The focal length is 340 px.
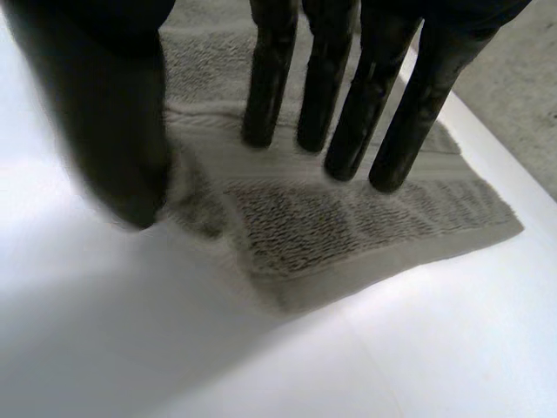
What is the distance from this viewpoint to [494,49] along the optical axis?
557mm

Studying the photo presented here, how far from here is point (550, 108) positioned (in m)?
0.516

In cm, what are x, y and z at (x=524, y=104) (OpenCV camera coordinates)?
(39.5, -16.2, 53.9)

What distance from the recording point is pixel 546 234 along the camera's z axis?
1.444ft

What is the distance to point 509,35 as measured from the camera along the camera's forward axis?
0.540 metres

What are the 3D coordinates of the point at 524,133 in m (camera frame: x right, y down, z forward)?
(0.399, -0.116, 0.544)

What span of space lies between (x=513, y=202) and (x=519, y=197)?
3.0 centimetres

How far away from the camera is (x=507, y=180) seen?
1.615 ft

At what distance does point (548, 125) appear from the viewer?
20.47 inches

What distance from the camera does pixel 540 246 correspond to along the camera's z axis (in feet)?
1.362

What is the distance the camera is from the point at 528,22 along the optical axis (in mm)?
522

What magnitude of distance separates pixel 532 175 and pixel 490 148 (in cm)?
8.5

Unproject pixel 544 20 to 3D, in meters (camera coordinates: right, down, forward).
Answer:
(0.402, -0.277, 0.509)

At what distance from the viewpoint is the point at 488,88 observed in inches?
22.49

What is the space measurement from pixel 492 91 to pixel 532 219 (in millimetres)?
242
